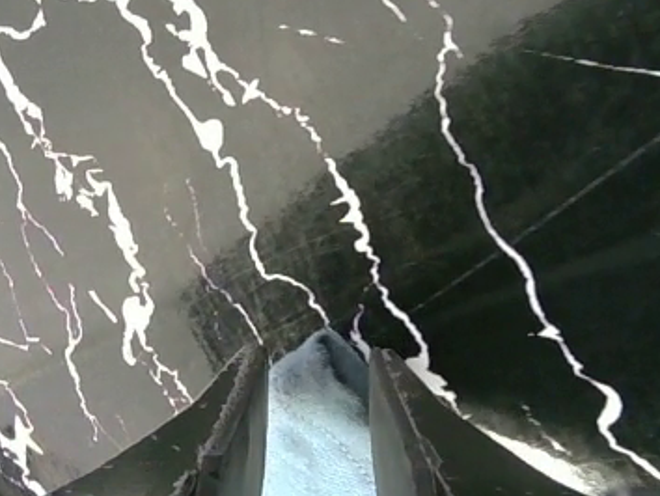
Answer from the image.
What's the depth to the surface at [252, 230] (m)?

~0.162 meters

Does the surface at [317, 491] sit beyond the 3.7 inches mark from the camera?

yes

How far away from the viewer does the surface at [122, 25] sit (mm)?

~167 millimeters

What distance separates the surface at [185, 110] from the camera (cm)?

~16.3 centimeters

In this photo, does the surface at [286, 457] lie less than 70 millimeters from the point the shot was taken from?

no

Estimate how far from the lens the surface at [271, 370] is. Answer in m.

~0.170 meters

